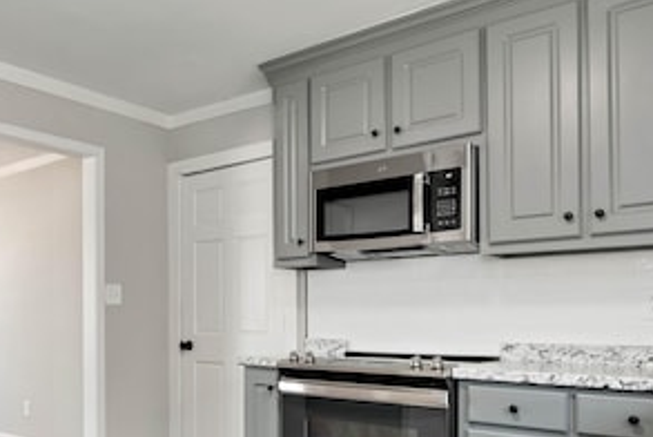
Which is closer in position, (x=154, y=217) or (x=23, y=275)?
(x=154, y=217)

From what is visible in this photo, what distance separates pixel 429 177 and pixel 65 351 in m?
3.33

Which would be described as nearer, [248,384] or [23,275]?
[248,384]

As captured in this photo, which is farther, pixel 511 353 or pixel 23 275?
pixel 23 275

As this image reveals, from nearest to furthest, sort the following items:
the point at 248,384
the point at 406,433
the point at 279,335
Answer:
the point at 406,433 < the point at 248,384 < the point at 279,335

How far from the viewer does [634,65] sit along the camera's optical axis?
2.82 m

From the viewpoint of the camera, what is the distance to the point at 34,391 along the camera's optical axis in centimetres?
505

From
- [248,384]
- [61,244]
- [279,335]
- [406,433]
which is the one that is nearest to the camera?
[406,433]

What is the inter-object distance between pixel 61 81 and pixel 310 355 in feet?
6.85

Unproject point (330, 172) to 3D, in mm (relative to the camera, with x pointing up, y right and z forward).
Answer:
(212, -6, 3388)

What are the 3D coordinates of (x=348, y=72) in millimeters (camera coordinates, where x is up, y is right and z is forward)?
(690, 71, 3409)

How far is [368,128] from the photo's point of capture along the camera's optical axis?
331 centimetres

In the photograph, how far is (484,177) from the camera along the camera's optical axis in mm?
3036

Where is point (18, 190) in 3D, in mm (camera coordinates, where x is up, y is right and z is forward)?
(268, -2709, 5424)

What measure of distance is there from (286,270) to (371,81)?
115cm

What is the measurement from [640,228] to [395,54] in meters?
1.28

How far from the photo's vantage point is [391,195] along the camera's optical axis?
321cm

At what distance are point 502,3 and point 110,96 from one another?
7.20 ft

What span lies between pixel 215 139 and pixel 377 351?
1.71 m

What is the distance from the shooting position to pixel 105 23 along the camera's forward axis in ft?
9.92

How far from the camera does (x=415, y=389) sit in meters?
2.68

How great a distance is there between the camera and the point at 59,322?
196 inches

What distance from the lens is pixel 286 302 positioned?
381cm
